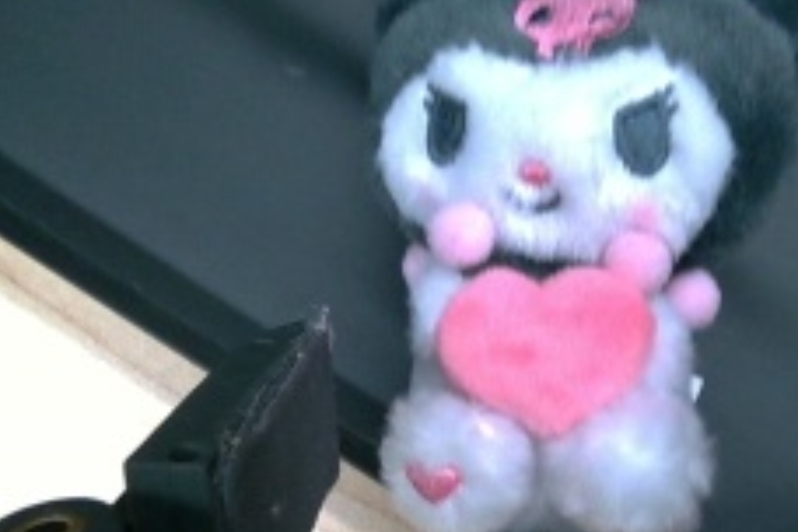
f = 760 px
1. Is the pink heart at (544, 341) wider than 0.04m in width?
No.
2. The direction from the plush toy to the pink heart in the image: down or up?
down
